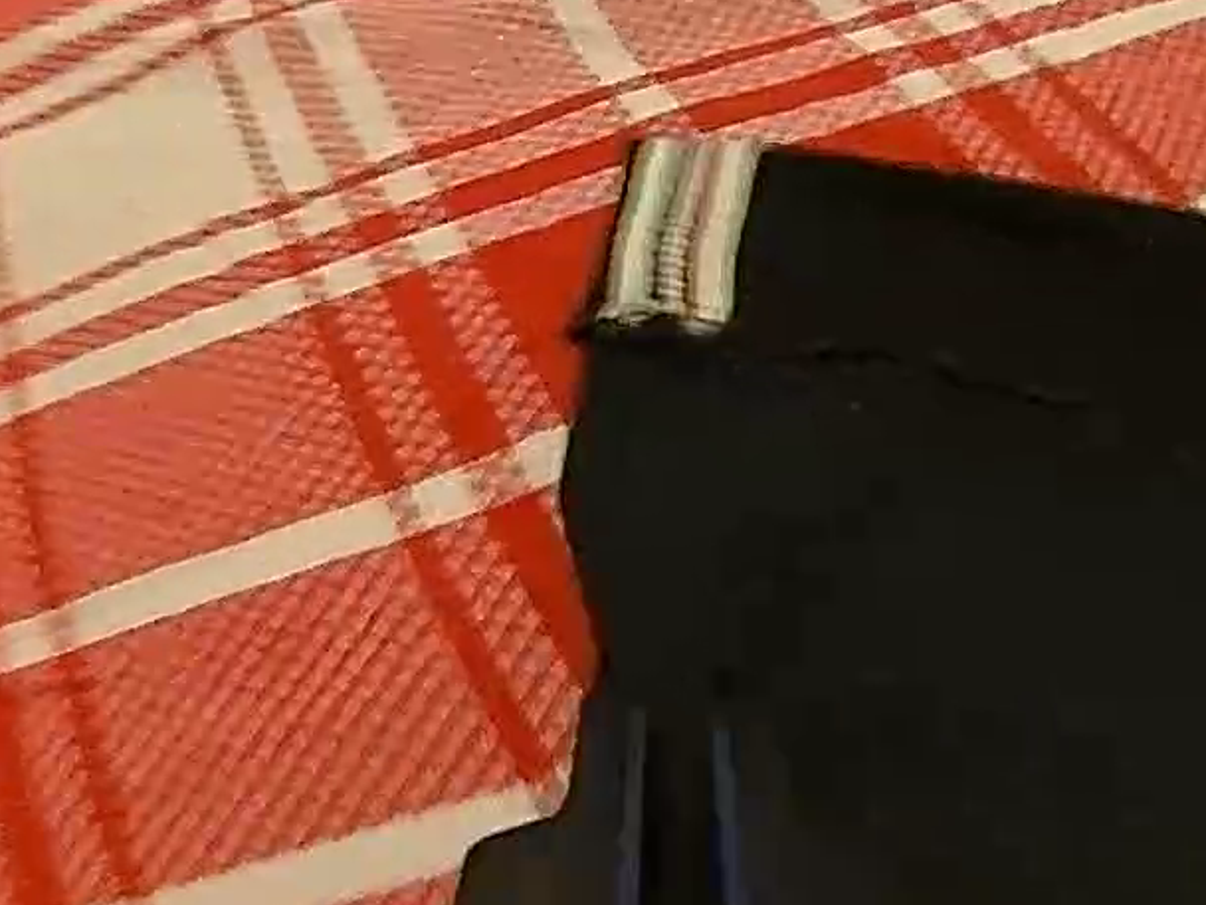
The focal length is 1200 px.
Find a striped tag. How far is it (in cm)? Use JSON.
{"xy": [678, 242], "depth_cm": 15.7}
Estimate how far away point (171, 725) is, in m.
0.128
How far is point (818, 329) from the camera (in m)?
0.148
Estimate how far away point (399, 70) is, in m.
0.181
